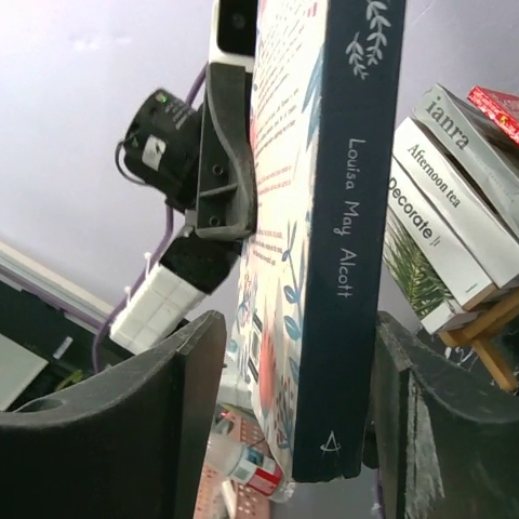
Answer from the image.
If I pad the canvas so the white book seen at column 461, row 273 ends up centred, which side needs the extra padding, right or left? right
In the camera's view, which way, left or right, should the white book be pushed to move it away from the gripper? right
